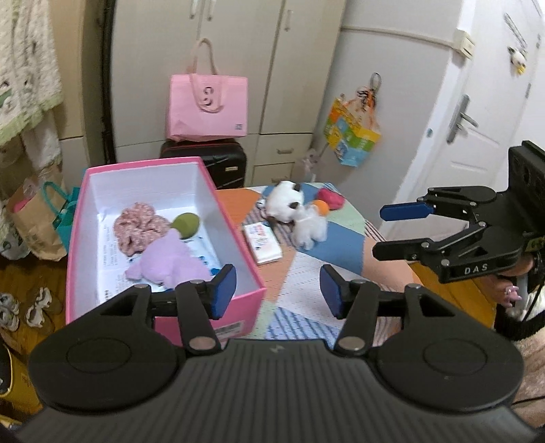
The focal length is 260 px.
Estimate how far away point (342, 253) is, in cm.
46.1
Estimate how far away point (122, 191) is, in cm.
38.5
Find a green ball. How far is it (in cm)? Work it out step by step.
Pixel: (186, 223)
Edges: (179, 215), (196, 234)
Apparent size = sqrt((196 - 179)**2 + (234 - 215)**2) = 25 px
Actual size ~ 4.2 cm
Distance from the camera = focal length * actual size / apparent size = 260 * 4.2 / 25 = 43.7 cm
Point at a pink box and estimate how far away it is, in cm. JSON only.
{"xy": [238, 252], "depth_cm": 29.2}
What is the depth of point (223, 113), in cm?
93.9
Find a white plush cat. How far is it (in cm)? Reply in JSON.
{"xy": [286, 201], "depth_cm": 46.8}
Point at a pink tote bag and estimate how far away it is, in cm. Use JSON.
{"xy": [208, 106], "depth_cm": 90.4}
